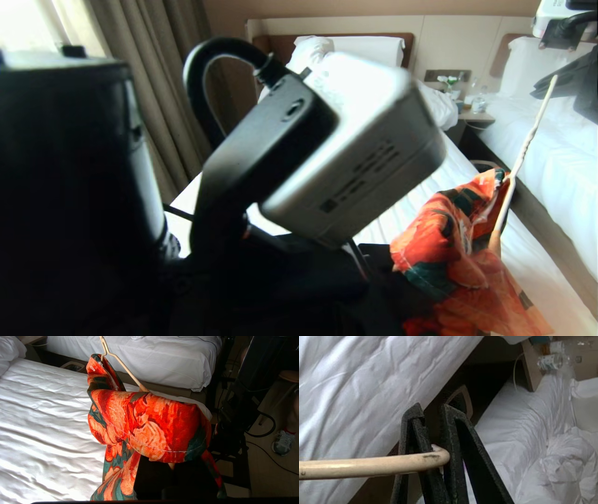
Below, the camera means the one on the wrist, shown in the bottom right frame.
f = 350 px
The z-distance from the camera to the point at (302, 454) is 1.8 feet.
The real-world distance between the point at (378, 412) and the point at (392, 352) is approximately 0.4 feet.
In camera coordinates, the point at (531, 411) has a depth of 5.1 feet.
The point at (557, 427) is farther from the camera than the point at (392, 352) by 3.2 feet.
The range from the camera to the point at (580, 474) is 5.2 feet.
Between the point at (513, 399) and the point at (378, 412), the object deeper in the scene is the point at (513, 399).
